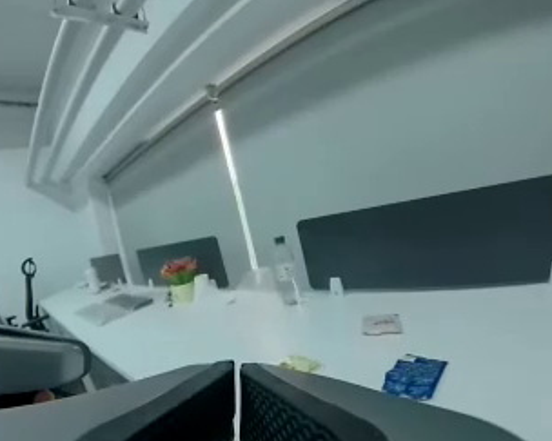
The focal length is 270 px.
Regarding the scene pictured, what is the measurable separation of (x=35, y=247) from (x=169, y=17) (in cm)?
287.6

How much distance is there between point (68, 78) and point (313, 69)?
8.482 feet

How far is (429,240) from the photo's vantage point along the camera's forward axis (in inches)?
26.46

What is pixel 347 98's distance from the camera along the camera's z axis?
1.02 m

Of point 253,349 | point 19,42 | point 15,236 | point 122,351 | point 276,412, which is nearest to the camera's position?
point 276,412

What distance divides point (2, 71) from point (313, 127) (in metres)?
3.54

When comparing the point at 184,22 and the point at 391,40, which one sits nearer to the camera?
the point at 391,40

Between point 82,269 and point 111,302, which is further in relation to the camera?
point 82,269

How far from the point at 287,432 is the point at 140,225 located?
2.40 m

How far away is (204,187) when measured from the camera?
62.64 inches

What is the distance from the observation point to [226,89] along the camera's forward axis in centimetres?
136.9

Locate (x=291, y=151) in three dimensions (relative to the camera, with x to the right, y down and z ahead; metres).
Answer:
(0.071, -0.306, 1.210)

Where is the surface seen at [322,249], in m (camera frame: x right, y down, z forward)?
(0.144, 0.090, 0.853)

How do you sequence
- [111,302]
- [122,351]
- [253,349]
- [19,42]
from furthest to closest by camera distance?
[19,42]
[111,302]
[122,351]
[253,349]

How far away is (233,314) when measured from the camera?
0.87 metres

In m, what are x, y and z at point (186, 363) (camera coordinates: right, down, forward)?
(-0.208, 0.345, 0.586)

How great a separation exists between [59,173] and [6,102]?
4.228 feet

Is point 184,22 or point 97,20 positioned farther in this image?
point 184,22

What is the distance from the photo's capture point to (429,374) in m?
0.38

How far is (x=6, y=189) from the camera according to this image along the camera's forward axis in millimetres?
2221

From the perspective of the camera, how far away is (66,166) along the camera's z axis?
2367mm

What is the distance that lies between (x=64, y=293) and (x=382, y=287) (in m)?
2.63

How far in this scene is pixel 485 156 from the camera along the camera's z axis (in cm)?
78.2
